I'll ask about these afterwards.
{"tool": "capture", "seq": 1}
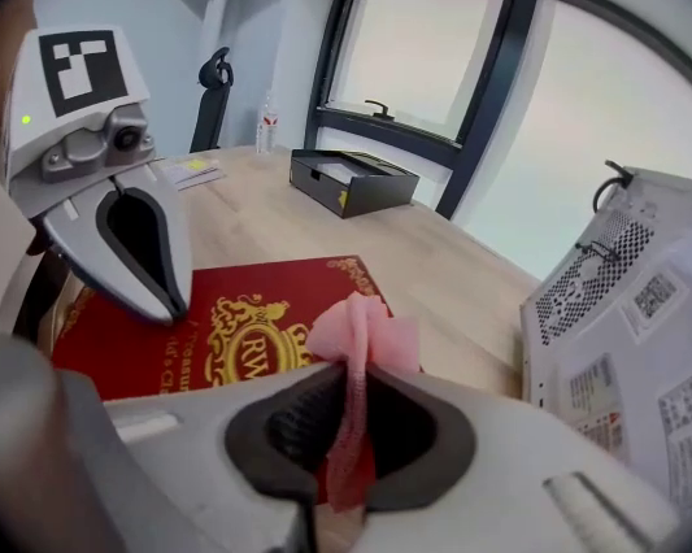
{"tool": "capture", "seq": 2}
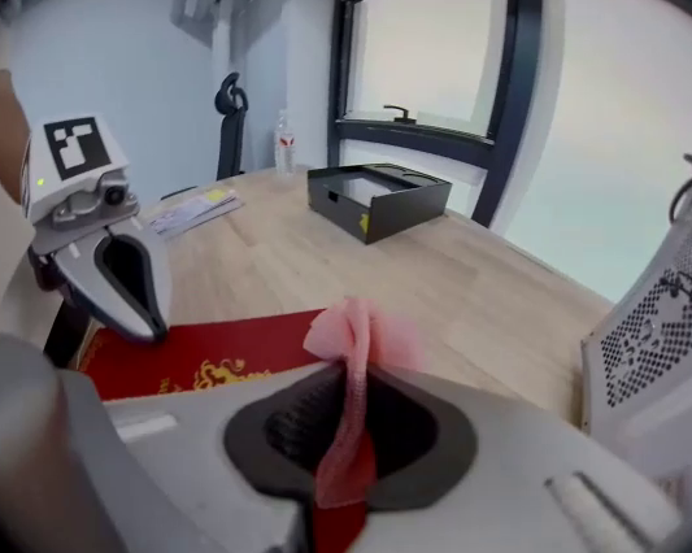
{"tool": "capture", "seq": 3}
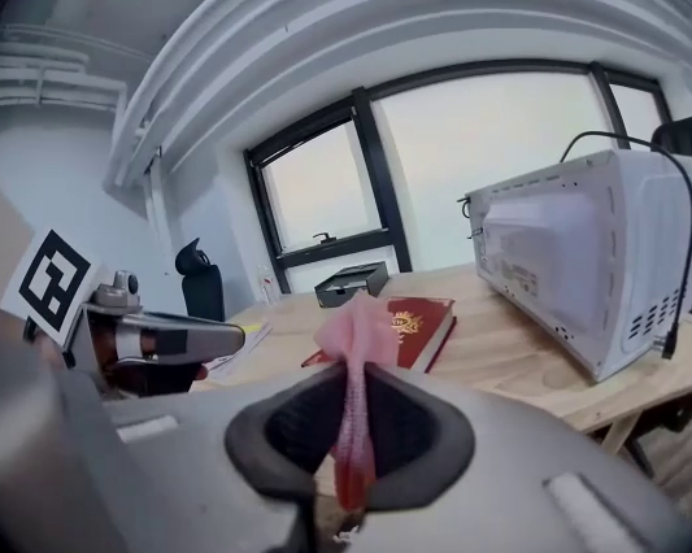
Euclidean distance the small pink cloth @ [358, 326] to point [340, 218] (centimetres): 121.4
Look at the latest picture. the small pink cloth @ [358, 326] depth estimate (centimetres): 10.9
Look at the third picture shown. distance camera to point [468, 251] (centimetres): 103.3
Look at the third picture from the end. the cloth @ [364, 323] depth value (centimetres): 11.3
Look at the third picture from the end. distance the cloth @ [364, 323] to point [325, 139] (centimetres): 124.9
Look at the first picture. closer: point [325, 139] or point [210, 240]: point [210, 240]
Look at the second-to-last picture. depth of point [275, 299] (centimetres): 22.4
